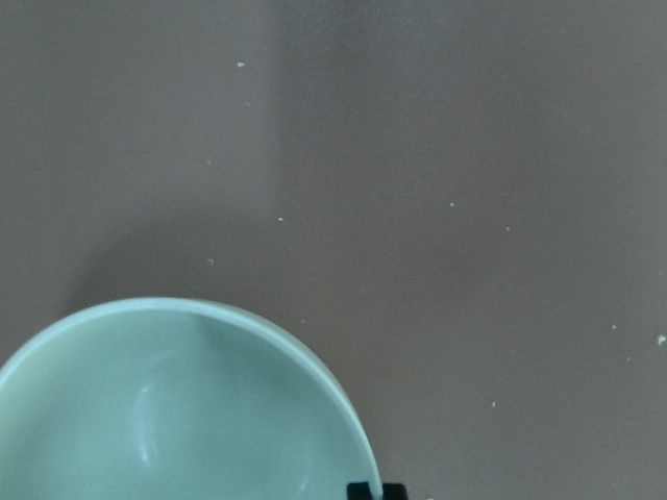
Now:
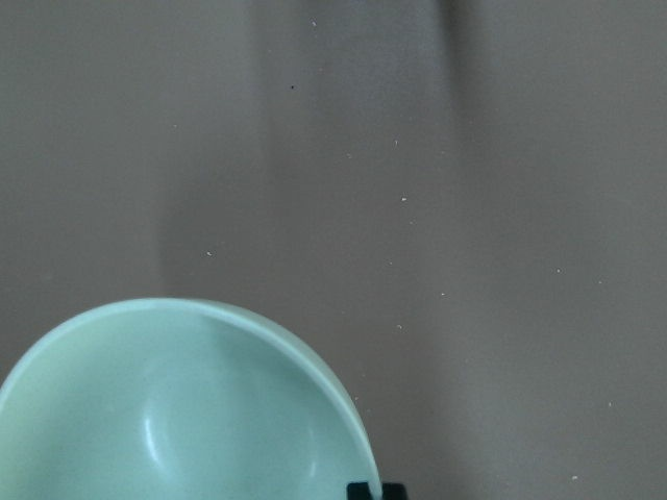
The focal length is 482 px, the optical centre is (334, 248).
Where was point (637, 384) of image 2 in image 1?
[535, 381]
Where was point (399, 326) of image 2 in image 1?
[209, 261]
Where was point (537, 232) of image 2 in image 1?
[430, 143]
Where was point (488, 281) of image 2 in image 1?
[348, 208]
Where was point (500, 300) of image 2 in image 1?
[363, 239]
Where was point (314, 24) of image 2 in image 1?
out of view
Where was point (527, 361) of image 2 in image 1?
[388, 333]
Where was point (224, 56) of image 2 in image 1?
out of view
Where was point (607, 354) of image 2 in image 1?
[500, 334]
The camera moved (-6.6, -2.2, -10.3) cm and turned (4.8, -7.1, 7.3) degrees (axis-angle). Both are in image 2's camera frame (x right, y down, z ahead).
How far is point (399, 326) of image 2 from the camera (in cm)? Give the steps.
In image 1: (209, 261)
Lens distortion: small
With the camera's turn undone = (209, 261) rotated by (-4.8, 7.1, -7.3) degrees = (275, 313)
Parallax in x = 275 - 399 = -124 px
Pixels from centre = 275 - 334 = -59 px
Depth = (focal length * move right - pixels from centre * move ahead) / parallax = (482 * (-6.6) - (-59) * (-10.3)) / (-124) = (-3181.2 - 607.7) / (-124) = -3788.9 / (-124) = 30.6 cm
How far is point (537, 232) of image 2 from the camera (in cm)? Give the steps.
In image 1: (430, 143)
Lens distortion: small
With the camera's turn undone = (430, 143) rotated by (-4.8, 7.1, -7.3) degrees = (480, 167)
Parallax in y = 167 - 232 = -65 px
Pixels from centre = 167 - 248 = -81 px
Depth = (focal length * move down - pixels from centre * move ahead) / parallax = (482 * (-2.2) - (-81) * (-10.3)) / (-65) = (-1060.4 - 834.3) / (-65) = -1894.7 / (-65) = 29.1 cm
